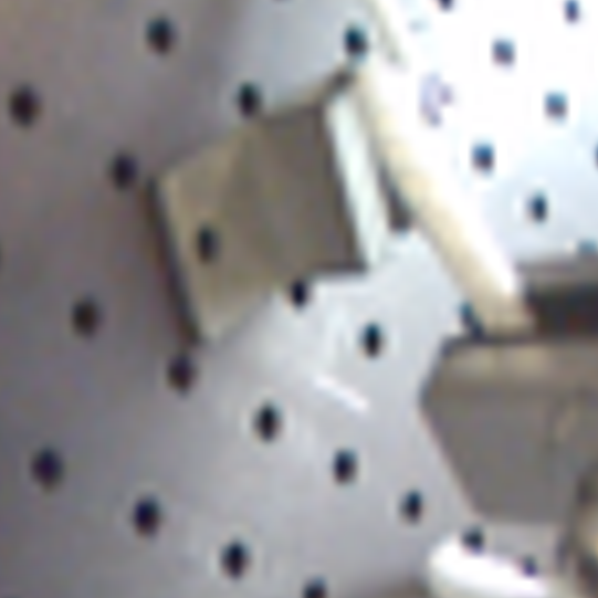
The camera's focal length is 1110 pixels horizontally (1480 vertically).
the fixture located at <267, 204> distance to camera - 24.1 cm
the spot at <487, 152> depth value - 29.9 cm
3D distance between the fixture located at <267, 204> and the spot at <215, 403> - 3.5 cm
the spot at <47, 5>–the spot at <309, 340> distance - 8.5 cm
